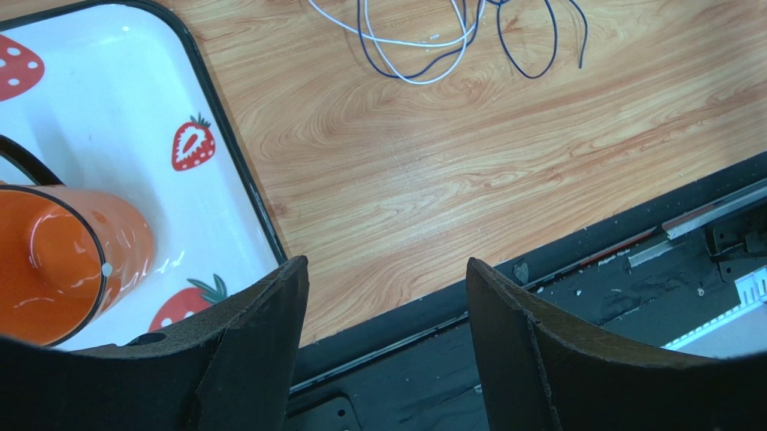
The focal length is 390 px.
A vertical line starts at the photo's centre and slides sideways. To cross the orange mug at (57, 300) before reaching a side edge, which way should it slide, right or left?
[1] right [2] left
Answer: 2
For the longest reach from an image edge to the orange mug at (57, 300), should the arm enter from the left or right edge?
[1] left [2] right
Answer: 2
